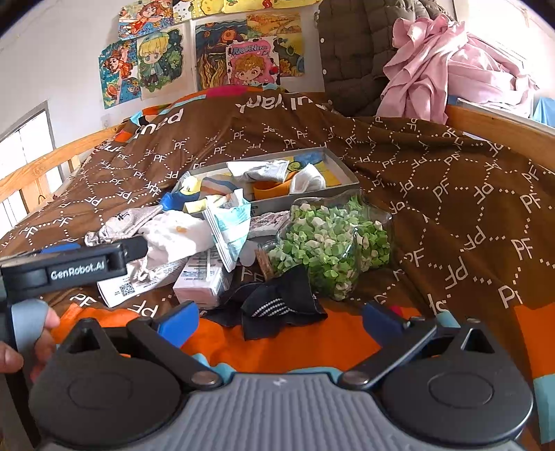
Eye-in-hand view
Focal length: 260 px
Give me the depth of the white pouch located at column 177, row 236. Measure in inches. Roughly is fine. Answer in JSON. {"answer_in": 12}
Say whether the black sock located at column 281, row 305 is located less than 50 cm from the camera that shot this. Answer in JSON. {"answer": true}
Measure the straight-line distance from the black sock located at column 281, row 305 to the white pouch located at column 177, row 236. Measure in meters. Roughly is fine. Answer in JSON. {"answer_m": 0.15}
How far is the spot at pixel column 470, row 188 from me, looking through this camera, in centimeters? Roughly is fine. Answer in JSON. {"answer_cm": 28}
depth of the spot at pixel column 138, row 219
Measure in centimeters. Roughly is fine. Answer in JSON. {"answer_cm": 33}
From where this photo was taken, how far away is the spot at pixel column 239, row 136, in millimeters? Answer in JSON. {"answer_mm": 689}
